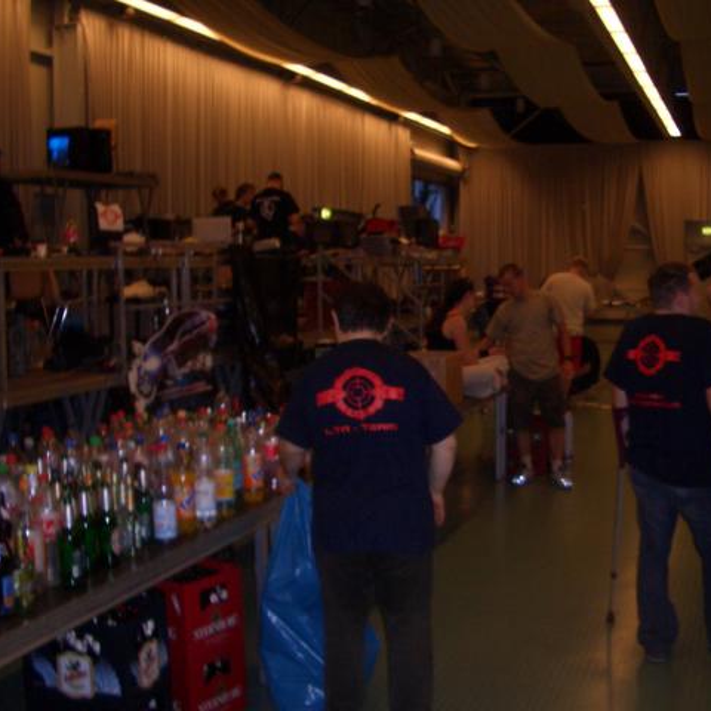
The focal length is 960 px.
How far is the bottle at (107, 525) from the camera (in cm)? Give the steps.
Opposite edges: (104, 482), (110, 567)
Physical size ~ 27.0 cm
Size in pixels = sqrt((110 - 104)**2 + (567 - 482)**2) = 85 px
Depth = focal length * physical size / size in pixels = 960 * 27.0 / 85 = 304.9 cm
